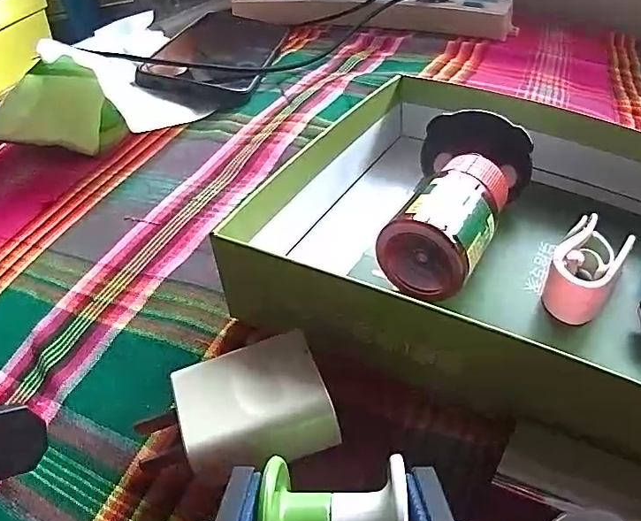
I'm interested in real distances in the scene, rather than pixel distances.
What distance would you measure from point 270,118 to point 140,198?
0.303 feet

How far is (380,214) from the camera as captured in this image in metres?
0.221

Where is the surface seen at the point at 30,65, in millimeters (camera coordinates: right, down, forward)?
(-297, -215, 485)

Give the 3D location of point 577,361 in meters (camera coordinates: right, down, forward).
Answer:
(0.060, 0.022, 0.115)

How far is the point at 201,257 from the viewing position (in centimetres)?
21.3

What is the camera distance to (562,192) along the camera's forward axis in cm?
23.0

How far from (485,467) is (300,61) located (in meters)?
0.316

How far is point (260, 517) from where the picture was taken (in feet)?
0.325

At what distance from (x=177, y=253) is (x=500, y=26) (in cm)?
33.9

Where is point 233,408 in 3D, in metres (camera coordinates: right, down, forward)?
(-0.022, 0.037, 0.133)

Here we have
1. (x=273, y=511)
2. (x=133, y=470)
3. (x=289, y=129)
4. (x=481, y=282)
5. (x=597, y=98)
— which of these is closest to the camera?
(x=273, y=511)

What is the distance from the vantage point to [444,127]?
222 millimetres

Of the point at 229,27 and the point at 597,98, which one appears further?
the point at 229,27

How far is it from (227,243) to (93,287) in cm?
8.3

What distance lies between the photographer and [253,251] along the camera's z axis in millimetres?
155

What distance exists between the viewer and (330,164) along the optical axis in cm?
21.7

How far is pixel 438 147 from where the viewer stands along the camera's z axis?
0.730 ft

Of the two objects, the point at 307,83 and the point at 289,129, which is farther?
the point at 307,83

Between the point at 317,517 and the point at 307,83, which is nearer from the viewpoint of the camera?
the point at 317,517

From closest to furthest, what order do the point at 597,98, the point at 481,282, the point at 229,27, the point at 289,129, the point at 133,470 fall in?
the point at 133,470, the point at 481,282, the point at 289,129, the point at 597,98, the point at 229,27

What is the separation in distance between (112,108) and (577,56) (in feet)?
1.151

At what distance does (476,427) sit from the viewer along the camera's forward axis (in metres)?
0.144

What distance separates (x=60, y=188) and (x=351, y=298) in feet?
0.679
